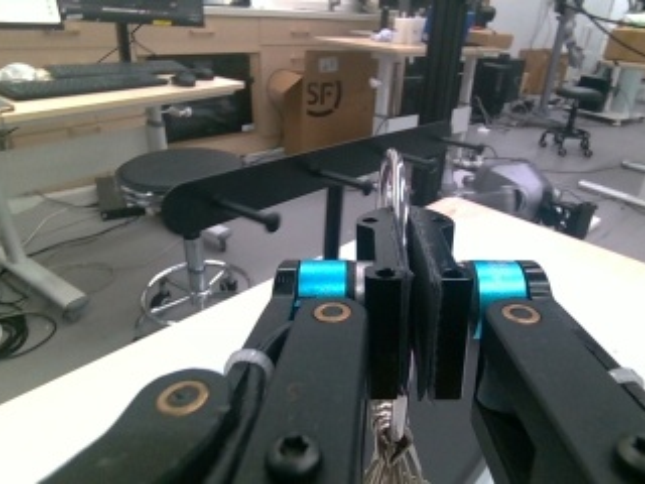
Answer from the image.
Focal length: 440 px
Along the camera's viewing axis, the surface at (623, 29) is 2.02 m out.
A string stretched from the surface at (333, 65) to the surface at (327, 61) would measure 0.04 m.
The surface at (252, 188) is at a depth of 0.22 m.
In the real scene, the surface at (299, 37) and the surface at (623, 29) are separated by 1.74 m, point to point.
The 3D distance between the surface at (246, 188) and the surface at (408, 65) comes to 2.29 m.
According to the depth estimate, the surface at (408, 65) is 2.26 m from the camera.
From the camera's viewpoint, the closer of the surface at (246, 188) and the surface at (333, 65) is the surface at (246, 188).
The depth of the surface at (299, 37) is 2.63 m.
